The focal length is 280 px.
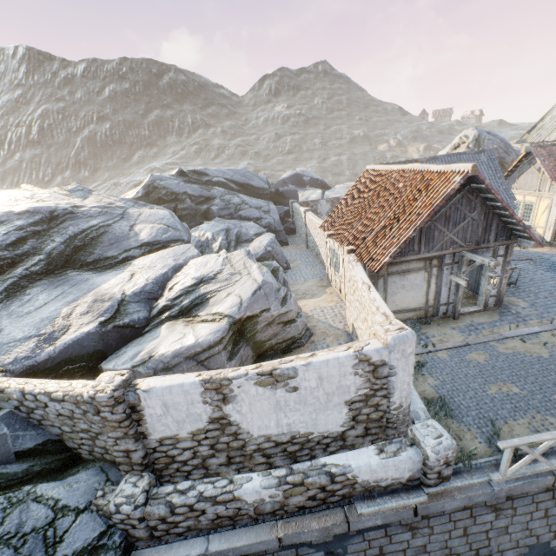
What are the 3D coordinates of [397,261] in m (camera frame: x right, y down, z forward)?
(4.34, -0.62, 10.11)

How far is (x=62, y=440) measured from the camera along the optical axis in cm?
649

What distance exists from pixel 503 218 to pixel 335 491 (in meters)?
10.3

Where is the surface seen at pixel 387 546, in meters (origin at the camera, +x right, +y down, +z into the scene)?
(2.45, 6.03, 6.23)

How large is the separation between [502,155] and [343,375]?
2761cm

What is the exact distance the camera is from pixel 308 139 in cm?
7719

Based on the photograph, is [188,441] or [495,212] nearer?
[188,441]

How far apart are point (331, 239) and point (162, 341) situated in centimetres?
961

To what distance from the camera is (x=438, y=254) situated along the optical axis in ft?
33.5

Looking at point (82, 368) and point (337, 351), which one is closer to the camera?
point (337, 351)

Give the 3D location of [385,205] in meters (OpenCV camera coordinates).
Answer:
(4.46, -3.02, 11.56)

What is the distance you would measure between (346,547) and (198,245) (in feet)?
52.3

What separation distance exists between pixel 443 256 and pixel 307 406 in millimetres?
8075

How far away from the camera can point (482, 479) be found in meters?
5.94

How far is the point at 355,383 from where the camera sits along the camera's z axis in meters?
6.02

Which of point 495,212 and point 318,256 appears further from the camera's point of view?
point 318,256

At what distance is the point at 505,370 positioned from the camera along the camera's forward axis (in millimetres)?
8711

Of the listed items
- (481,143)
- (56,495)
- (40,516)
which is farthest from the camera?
(481,143)

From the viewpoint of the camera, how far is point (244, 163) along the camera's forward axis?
63031 mm

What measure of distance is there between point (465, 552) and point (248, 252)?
434 inches

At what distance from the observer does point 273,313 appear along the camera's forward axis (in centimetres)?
973

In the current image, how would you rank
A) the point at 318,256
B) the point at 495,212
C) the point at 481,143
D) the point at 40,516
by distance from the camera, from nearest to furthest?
1. the point at 40,516
2. the point at 495,212
3. the point at 318,256
4. the point at 481,143

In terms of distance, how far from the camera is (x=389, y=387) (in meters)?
6.15
